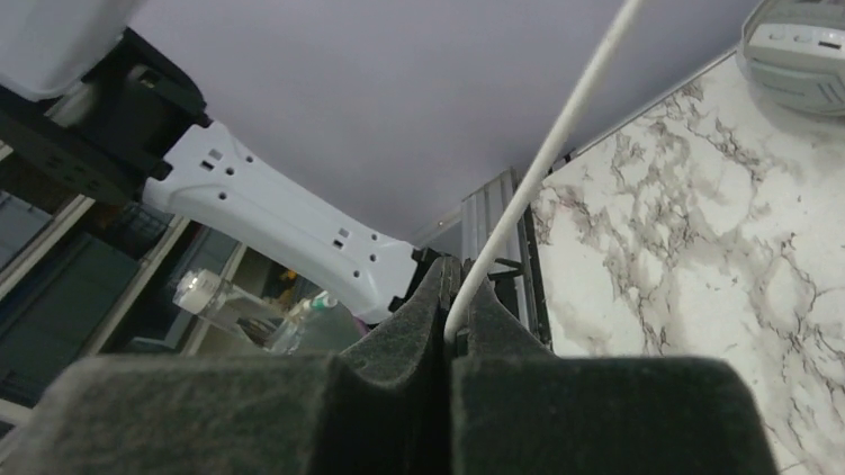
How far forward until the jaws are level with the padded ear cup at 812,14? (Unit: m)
0.25m
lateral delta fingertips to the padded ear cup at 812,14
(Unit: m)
0.25m right
